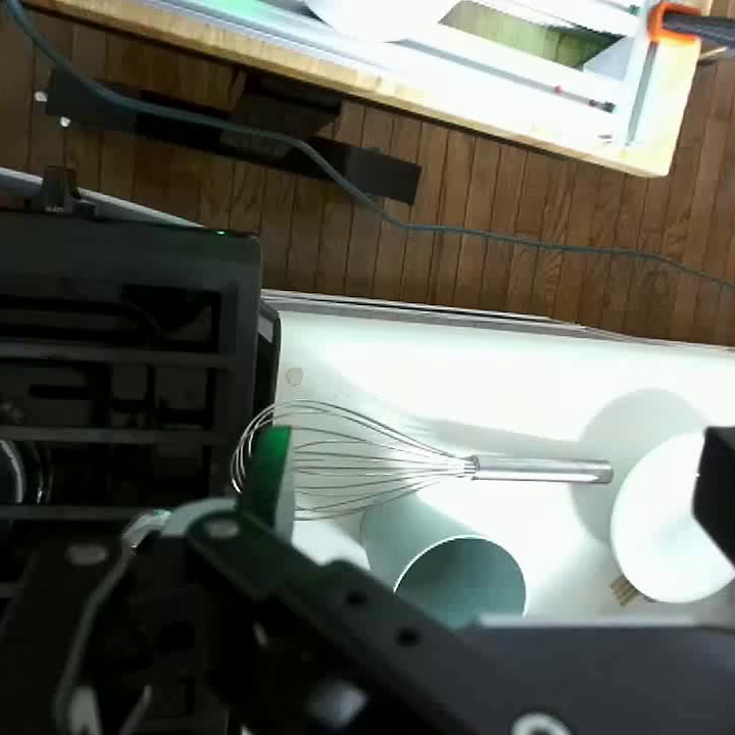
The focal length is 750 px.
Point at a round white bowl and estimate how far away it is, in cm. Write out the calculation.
Location: (662, 526)
Endpoints: (649, 451), (683, 602)
Span in the image = √((683 - 649)² + (602 - 451)²) = 155 px
Physical span ≈ 12.3 cm
Depth = focal length × physical span / span in the image = 750 × 12.3 / 155 = 59.5 cm
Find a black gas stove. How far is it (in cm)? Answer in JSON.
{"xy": [3, 245], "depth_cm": 43.7}
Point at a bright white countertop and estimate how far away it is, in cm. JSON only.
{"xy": [391, 358], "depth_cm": 53.6}
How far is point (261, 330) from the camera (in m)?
0.53
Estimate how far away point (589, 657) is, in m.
0.09
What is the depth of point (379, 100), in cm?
59.3
